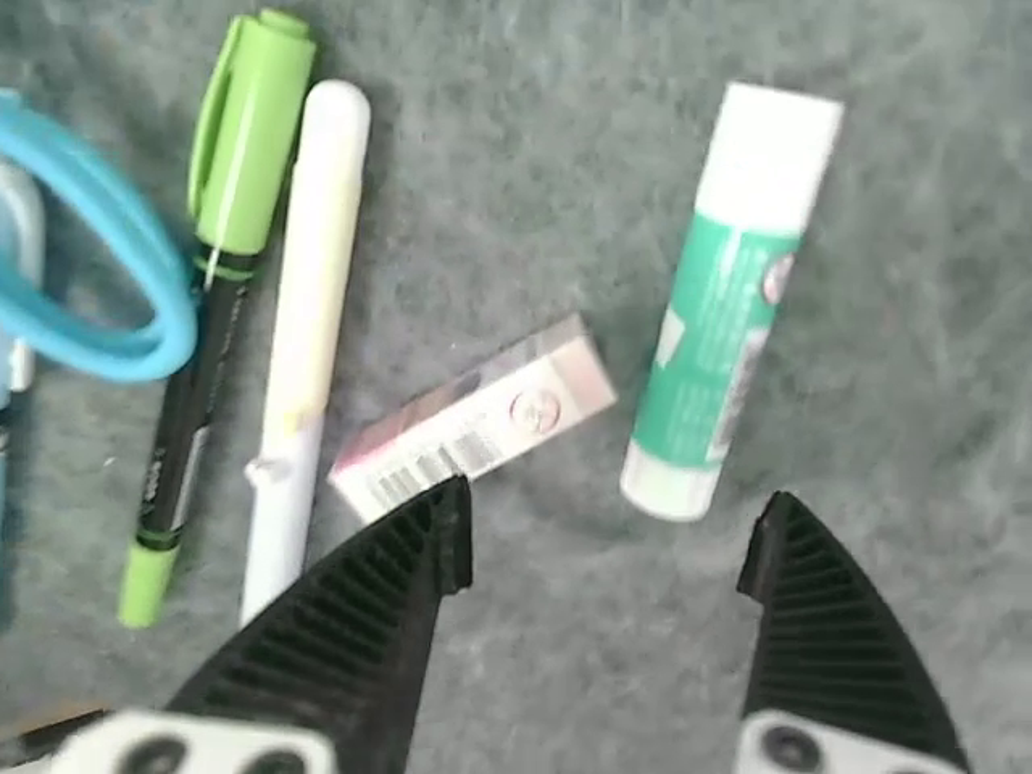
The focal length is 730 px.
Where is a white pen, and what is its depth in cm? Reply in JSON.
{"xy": [307, 339], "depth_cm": 14.9}
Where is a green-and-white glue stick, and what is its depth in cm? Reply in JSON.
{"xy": [728, 305], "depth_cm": 14.1}
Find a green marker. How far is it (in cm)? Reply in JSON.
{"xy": [210, 292], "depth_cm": 14.8}
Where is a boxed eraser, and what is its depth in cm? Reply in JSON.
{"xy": [476, 420], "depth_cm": 15.3}
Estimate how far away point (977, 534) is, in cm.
18.0
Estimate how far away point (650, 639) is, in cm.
19.3
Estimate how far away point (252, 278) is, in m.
0.152
